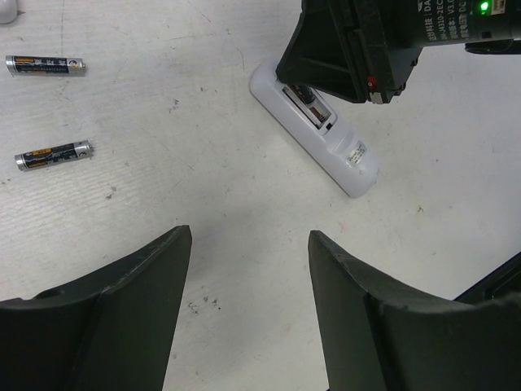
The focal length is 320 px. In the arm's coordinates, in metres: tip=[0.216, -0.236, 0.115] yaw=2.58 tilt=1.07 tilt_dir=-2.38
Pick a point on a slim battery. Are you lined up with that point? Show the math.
Slim battery: at (50, 156)
Where the gripper would land if it went straight down: (198, 237)
Offset right in the image ≈ -0.099 m
Offset up in the image ≈ 0.048 m
Image right, in the arm's axes = (cos(yaw), sin(yaw)) = (cos(2.58), sin(2.58)) = (-0.846, 0.533)
Image up, in the arm's axes = (-sin(yaw), cos(yaw)) = (-0.533, -0.846)
Move = offset right × image right + offset up × image up = -0.099 × (-0.846, 0.533) + 0.048 × (-0.533, -0.846) = (0.058, -0.093) m
New position = tip + move = (0.216, -0.236) + (0.058, -0.093) = (0.274, -0.329) m
Length of the move = √(0.058² + (-0.093)²) = 0.110 m
Lined up (within 0.02 m)? 0.110 ≥ 0.02, so no
